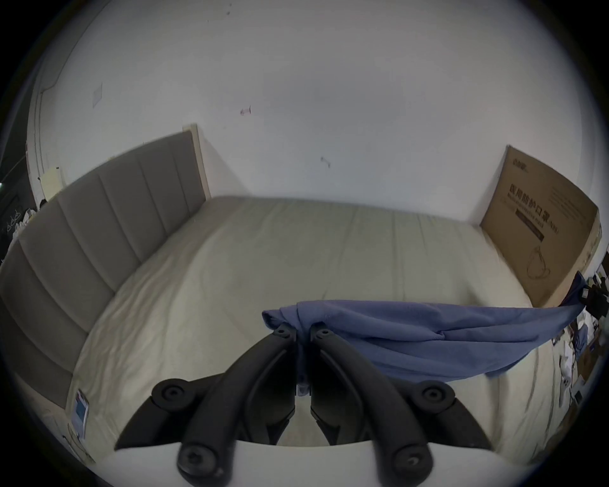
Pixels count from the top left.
From where the picture was taken, the point at (450, 240) is about 0.563 m away.
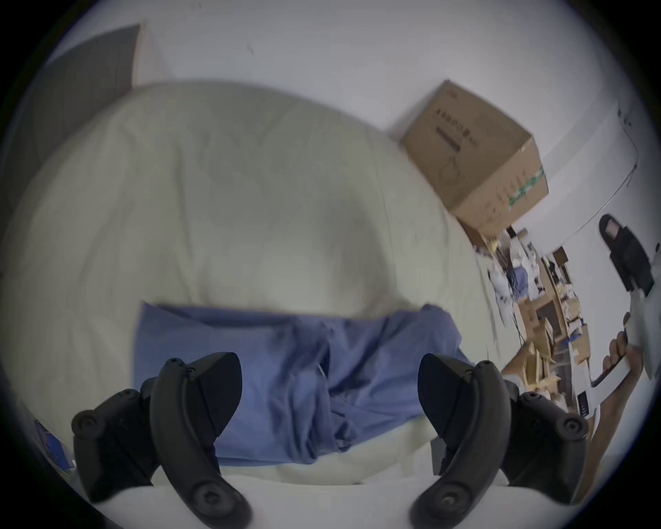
From where the picture was taken, the point at (309, 345) is about 0.201 m away.
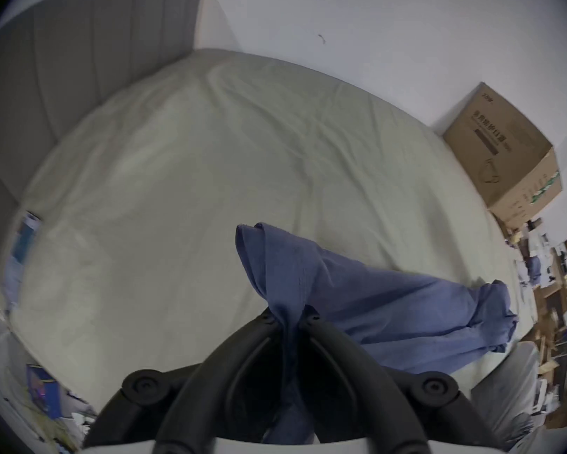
From where the picture was taken, the point at (251, 171) is about 0.300 m away.
